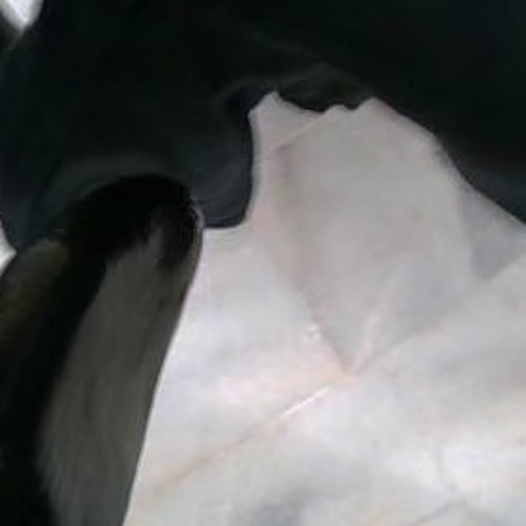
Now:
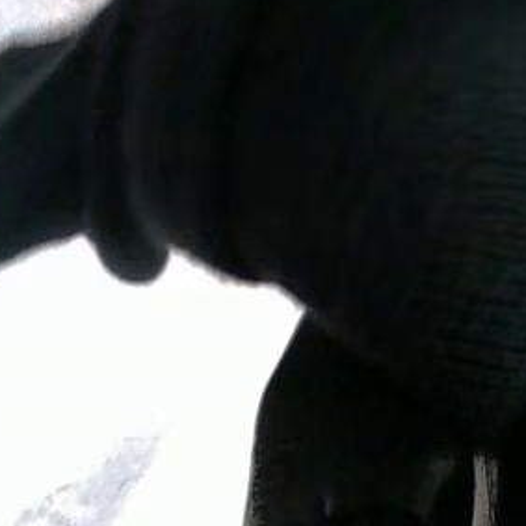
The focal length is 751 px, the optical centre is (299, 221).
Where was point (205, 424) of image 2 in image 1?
[344, 490]
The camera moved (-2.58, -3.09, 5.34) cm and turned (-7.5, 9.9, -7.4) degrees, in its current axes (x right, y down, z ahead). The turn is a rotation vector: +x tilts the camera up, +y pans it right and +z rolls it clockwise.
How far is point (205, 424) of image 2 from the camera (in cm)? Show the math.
In image 1: (344, 490)
Lens distortion: small
Corrected for the turn = (344, 490) rotated by (7.5, -9.9, 7.4) degrees = (187, 380)
Shift in y = 380 − 424 = -44 px
Pixels from centre = 380 − 221 = 159 px
Depth = (focal length × move down − pixels from centre × move ahead) / shift = (751 × (-3.09) − 159 × 5.34) / (-44) = (-2320.59 − 849.06) / (-44) = -3169.65 / (-44) = 72.0 cm
